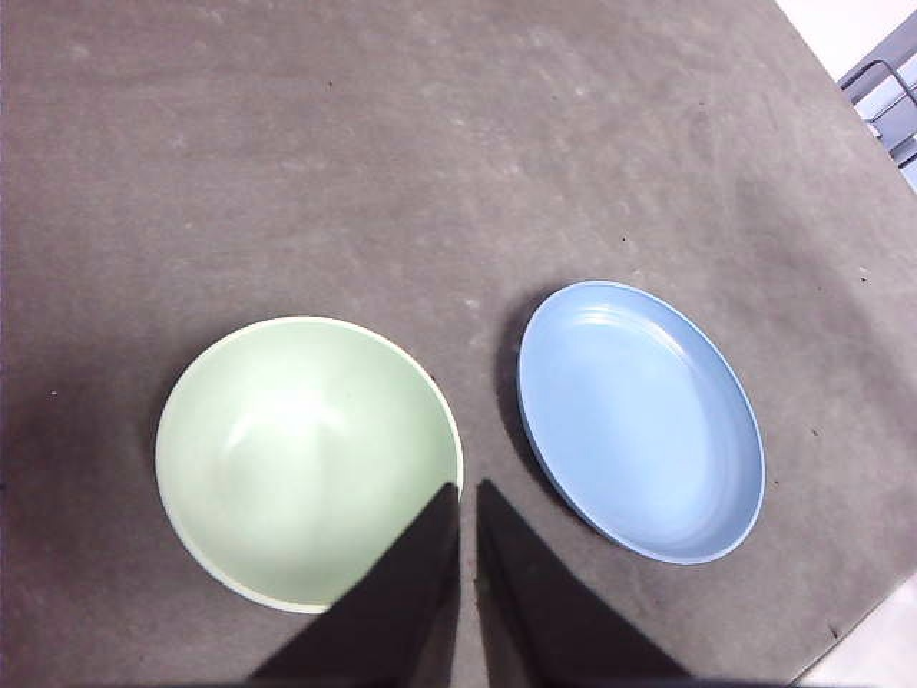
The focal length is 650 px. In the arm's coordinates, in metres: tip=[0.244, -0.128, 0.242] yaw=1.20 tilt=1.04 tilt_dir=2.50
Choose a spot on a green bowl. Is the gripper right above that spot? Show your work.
Green bowl: at (307, 437)
Spot straight below the gripper: (271, 682)
Offset right in the image ≈ -0.003 m
Offset up in the image ≈ 0.113 m
Image right, in the arm's axes = (cos(yaw), sin(yaw)) = (cos(1.20), sin(1.20)) = (0.362, 0.932)
Image up, in the arm's axes = (-sin(yaw), cos(yaw)) = (-0.932, 0.362)
Move = offset right * image right + offset up * image up = -0.003 * (0.362, 0.932) + 0.113 * (-0.932, 0.362) = (-0.106, 0.038) m
Target = tip + move = (0.244, -0.128) + (-0.106, 0.038) = (0.138, -0.090) m
Distance to move = sqrt((-0.106)^2 + 0.038^2) = 0.113 m
Lined up (within 0.02 m)? 0.113 >= 0.02, so no
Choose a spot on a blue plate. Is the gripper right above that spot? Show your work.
Blue plate: at (641, 426)
Spot straight below the gripper: (271, 682)
Offset right in the image ≈ 0.224 m
Offset up in the image ≈ 0.170 m
Image right, in the arm's axes = (cos(yaw), sin(yaw)) = (cos(1.20), sin(1.20)) = (0.362, 0.932)
Image up, in the arm's axes = (-sin(yaw), cos(yaw)) = (-0.932, 0.362)
Move = offset right * image right + offset up * image up = 0.224 * (0.362, 0.932) + 0.170 * (-0.932, 0.362) = (-0.077, 0.270) m
Target = tip + move = (0.244, -0.128) + (-0.077, 0.270) = (0.167, 0.142) m
Distance to move = sqrt((-0.077)^2 + 0.270^2) = 0.281 m
Lined up (within 0.02 m)? 0.281 >= 0.02, so no
